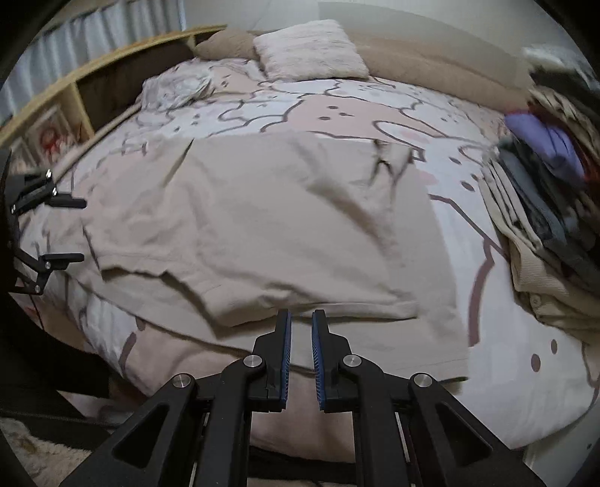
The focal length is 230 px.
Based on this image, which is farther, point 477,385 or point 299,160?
point 299,160

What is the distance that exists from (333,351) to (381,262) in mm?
135

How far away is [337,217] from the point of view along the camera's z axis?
235 mm

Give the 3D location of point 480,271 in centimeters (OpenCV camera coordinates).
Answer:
(19.0, 1.5, 19.3)

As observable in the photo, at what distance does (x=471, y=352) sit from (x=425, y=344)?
0.049 m

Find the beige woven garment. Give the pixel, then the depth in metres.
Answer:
(240, 224), 0.231 metres

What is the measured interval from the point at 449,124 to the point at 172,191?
2.169ft

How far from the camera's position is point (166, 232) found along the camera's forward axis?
0.755 ft

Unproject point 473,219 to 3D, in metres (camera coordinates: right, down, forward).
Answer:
(0.227, -0.051, 0.242)

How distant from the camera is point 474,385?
126 mm

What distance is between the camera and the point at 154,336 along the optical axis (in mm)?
166

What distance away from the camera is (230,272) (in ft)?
0.630

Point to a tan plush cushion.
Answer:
(224, 45)

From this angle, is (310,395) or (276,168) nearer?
(310,395)

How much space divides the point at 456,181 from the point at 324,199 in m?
0.231

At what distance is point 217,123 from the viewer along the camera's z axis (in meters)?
0.459

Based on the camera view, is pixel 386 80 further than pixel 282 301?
Yes

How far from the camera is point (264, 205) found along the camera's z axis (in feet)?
0.816

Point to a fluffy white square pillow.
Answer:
(311, 51)

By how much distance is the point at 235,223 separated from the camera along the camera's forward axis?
9.16 inches

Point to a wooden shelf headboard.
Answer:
(86, 89)
